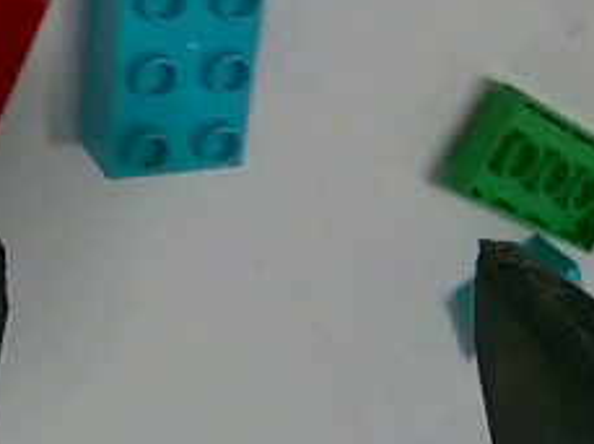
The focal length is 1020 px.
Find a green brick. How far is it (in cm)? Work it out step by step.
Position in the image: (525, 162)
Endpoints: (514, 217), (570, 123)
Apparent size = sqrt((570 - 514)^2 + (217 - 123)^2) = 109 px
Real size: about 3.1 cm
Distance = focal length * real size / apparent size = 1020 * 3.1 / 109 = 29.0 cm
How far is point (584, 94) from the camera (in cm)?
29.4
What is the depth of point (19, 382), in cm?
24.4
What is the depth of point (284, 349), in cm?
28.2
